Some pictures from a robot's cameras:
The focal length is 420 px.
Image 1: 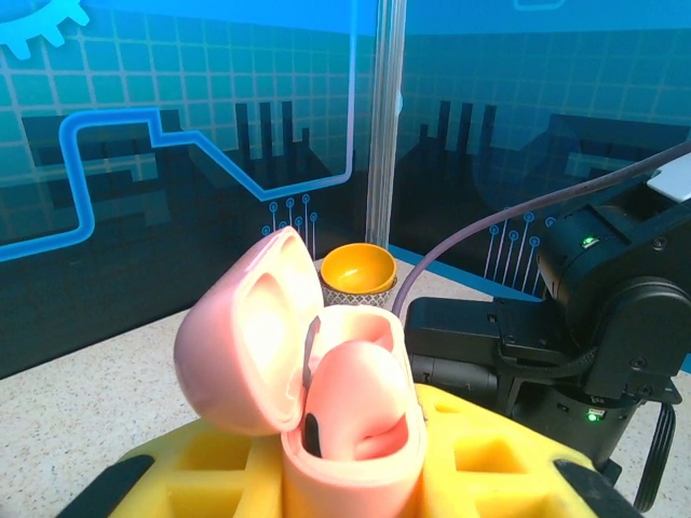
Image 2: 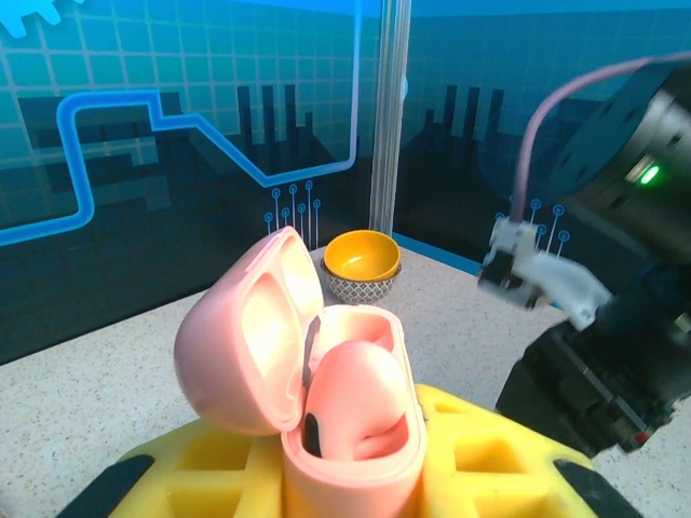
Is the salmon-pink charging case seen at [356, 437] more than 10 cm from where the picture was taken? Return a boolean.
false
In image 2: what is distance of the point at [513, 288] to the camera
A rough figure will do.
26 cm
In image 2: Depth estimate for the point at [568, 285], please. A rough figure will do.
24 cm
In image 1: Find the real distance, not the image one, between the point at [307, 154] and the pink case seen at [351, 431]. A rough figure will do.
72 cm
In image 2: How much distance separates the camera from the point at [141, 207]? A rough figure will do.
56 cm
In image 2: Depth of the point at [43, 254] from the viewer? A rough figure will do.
49 cm
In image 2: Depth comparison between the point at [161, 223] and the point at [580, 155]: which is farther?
the point at [161, 223]
